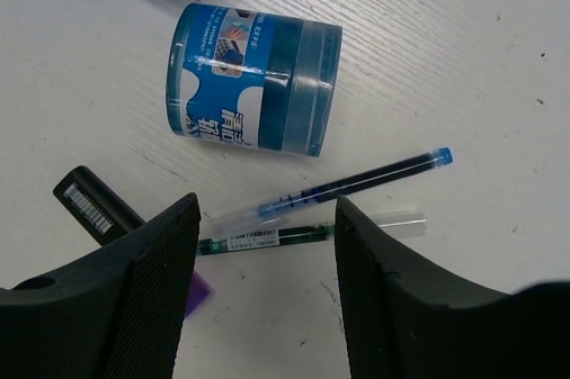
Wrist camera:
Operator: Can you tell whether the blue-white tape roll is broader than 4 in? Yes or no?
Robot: no
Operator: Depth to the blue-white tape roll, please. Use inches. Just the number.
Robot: 7.2
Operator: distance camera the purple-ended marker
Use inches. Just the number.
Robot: 9.7
